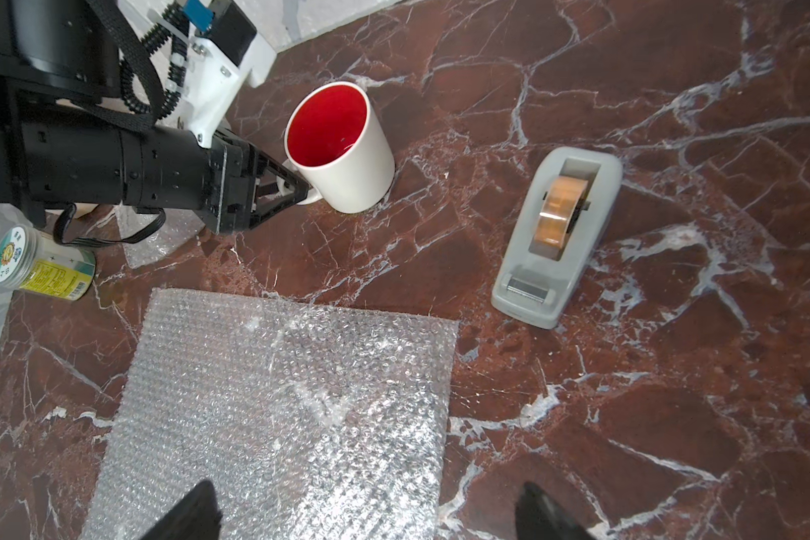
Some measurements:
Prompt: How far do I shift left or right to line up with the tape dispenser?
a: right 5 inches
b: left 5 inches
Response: a

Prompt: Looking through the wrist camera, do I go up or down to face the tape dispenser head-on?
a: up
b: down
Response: a

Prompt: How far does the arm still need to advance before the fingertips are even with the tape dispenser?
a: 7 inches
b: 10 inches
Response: a

